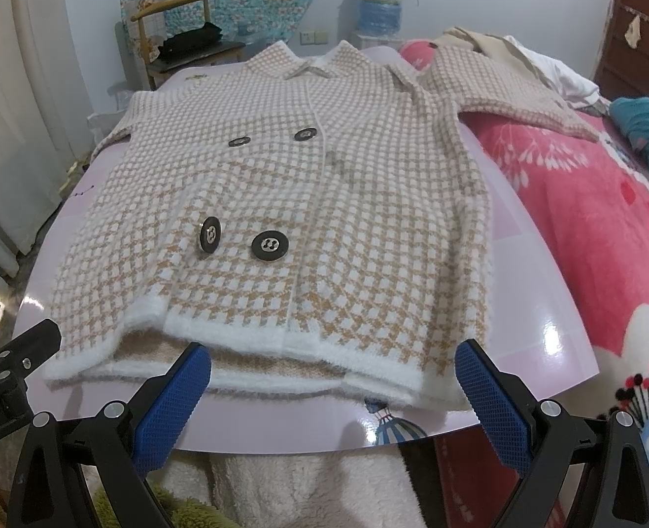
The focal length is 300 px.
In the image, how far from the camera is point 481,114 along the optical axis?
1.187 feet

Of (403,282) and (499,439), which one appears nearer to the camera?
(499,439)

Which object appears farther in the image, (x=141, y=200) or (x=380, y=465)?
(x=141, y=200)

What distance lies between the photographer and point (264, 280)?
19.3 centimetres

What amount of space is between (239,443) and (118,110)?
188.7 cm

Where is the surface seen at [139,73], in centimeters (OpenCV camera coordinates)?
(-118.0, -119.6, 137.1)

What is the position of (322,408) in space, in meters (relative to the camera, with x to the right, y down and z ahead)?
(-0.002, 0.082, 0.158)

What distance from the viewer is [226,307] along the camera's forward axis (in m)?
0.180

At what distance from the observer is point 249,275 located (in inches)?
7.73

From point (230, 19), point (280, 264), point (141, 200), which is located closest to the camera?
point (280, 264)

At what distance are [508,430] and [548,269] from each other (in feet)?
0.697

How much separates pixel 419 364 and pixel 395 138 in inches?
10.51

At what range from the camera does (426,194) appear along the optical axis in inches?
10.61

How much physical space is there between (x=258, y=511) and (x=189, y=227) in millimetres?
192

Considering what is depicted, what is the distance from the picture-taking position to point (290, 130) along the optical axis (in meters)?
0.337

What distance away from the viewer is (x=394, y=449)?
0.159 meters

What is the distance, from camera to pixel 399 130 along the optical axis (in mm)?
344

